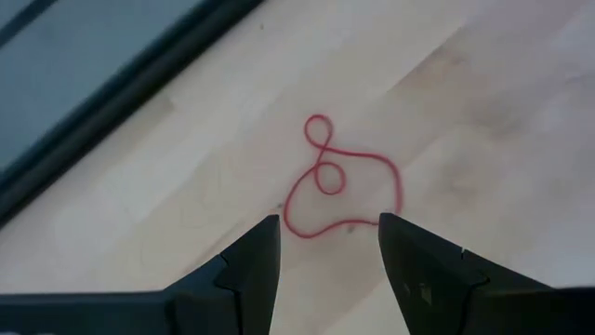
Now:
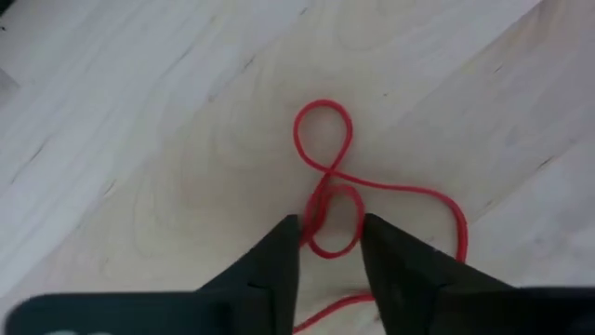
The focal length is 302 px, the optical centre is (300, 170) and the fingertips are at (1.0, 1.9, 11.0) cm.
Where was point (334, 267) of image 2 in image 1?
[331, 201]
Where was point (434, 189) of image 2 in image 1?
[378, 154]
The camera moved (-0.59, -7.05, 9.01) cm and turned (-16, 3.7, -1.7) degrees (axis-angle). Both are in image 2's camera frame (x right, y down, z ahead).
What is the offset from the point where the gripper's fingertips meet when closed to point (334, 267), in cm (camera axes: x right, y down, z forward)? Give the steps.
In image 1: (331, 201)
Lens distortion: small
Corrected for the turn = (331, 201) rotated by (16, -3.7, 1.7) degrees = (312, 117)
Shift in y = 117 - 267 = -150 px
Pixels from centre = 117 - 170 = -53 px
Depth = (focal length * move down - pixels from centre * move ahead) / shift = (302 * (-7.05) - (-53) * 9.01) / (-150) = (-2129.1 - (-477.53)) / (-150) = -1651.57 / (-150) = 11.0 cm
Right of the camera = (x - centre x) * depth / focal length = (334 - 300) * 11.0 / 302 = 1.2 cm
Down from the camera = (y - centre y) * depth / focal length = (267 - 170) * 11.0 / 302 = 3.5 cm
Offset = (right, down, depth) - fingertips = (1.2, 3.5, 11.0) - (1.0, 1.9, 11.0) = (0.2, 1.6, 0.0) cm
Between the fingers? maybe
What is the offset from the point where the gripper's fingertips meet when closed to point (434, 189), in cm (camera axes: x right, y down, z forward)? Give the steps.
In image 1: (378, 154)
Lens distortion: small
Corrected for the turn = (378, 154) rotated by (16, -3.7, 1.7) degrees = (363, 69)
Shift in y = 69 - 189 = -120 px
Pixels from centre = 69 - 170 = -101 px
Depth = (focal length * move down - pixels from centre * move ahead) / shift = (302 * (-7.05) - (-101) * 9.01) / (-120) = (-2129.1 - (-910.01)) / (-120) = -1219.09 / (-120) = 10.2 cm
Right of the camera = (x - centre x) * depth / focal length = (434 - 300) * 10.2 / 302 = 4.5 cm
Down from the camera = (y - centre y) * depth / focal length = (189 - 170) * 10.2 / 302 = 0.6 cm
Offset = (right, down, depth) - fingertips = (4.5, 0.6, 10.2) - (1.0, 1.9, 11.0) = (3.5, -1.3, -0.8) cm
Between the fingers? maybe
